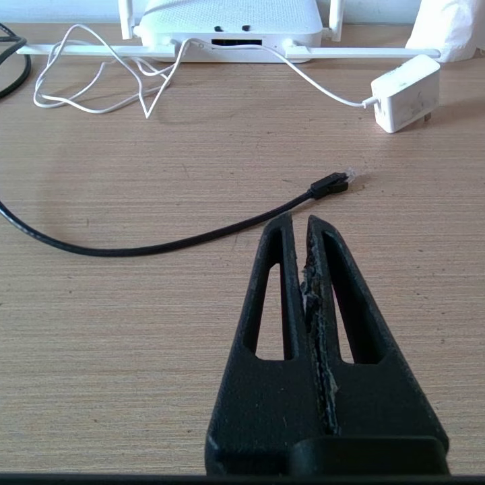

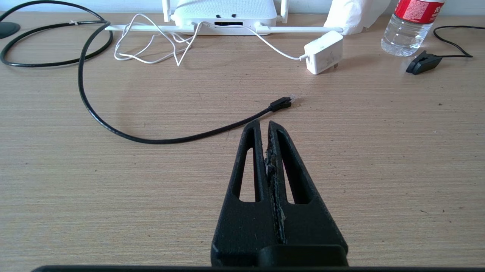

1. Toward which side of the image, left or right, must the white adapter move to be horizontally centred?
Left.
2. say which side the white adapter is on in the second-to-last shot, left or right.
Right.
